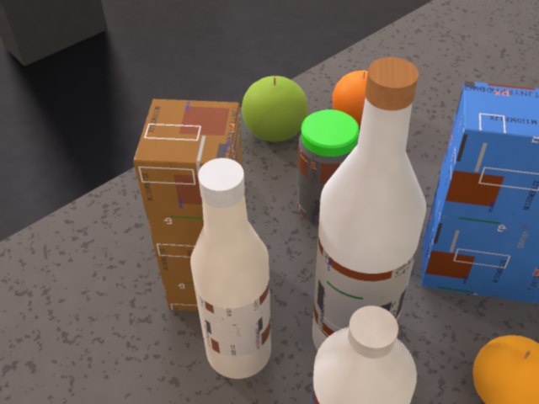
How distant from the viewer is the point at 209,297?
0.491 meters

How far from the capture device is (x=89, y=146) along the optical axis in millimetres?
2066

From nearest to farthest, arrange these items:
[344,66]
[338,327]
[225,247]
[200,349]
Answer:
1. [225,247]
2. [338,327]
3. [200,349]
4. [344,66]

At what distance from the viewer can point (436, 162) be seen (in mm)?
759

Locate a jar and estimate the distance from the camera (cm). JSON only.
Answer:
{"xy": [322, 156], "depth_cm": 62.4}

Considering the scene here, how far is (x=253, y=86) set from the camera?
0.755 metres

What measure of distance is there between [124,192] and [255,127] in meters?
0.168

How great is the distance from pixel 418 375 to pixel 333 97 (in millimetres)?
351

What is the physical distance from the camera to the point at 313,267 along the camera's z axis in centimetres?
66.1

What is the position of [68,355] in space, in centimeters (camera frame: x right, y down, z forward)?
(-18.5, 14.2, 59.9)

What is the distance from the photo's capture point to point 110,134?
6.903 feet

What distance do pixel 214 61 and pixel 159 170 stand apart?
1939 mm

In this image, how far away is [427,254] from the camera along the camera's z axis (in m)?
0.625

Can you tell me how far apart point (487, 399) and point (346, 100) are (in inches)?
14.71

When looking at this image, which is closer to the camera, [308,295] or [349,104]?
[308,295]

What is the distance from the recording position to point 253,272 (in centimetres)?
47.9

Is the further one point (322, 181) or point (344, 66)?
point (344, 66)

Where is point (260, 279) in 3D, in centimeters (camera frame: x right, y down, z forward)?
(-0.7, 5.9, 48.7)
